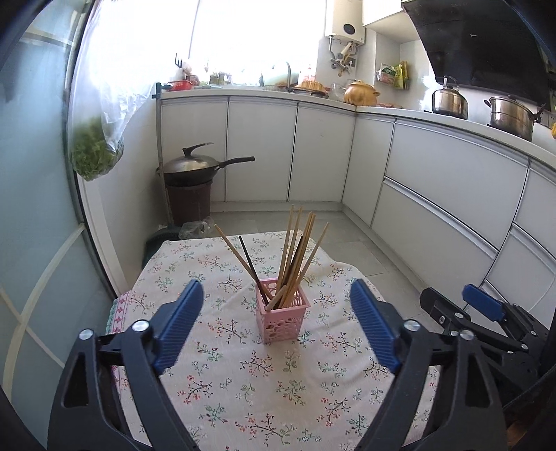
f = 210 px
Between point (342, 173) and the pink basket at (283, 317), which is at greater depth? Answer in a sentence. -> Of point (342, 173) and the pink basket at (283, 317), the one with the larger depth is point (342, 173).
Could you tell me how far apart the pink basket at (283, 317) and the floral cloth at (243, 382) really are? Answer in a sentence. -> From the pink basket at (283, 317) to the floral cloth at (243, 382) it is 5.1 in.
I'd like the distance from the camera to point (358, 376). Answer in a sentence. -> Point (358, 376) lies at roughly 11.3 in from the camera.
